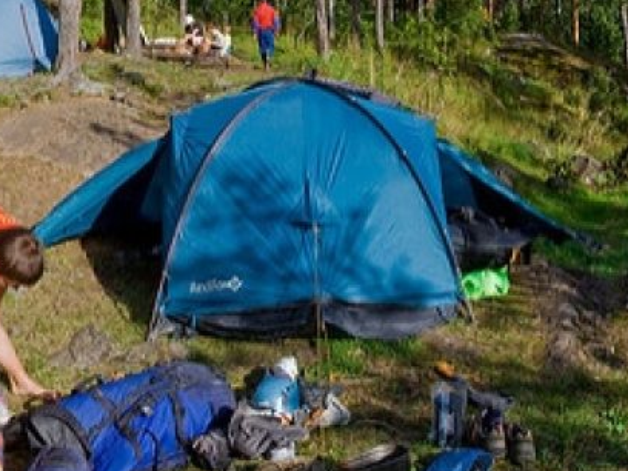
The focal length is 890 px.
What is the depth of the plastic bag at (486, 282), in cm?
726.2
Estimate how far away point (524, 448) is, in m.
4.660
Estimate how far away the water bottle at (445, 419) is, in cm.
486.3
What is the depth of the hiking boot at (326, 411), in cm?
508.2
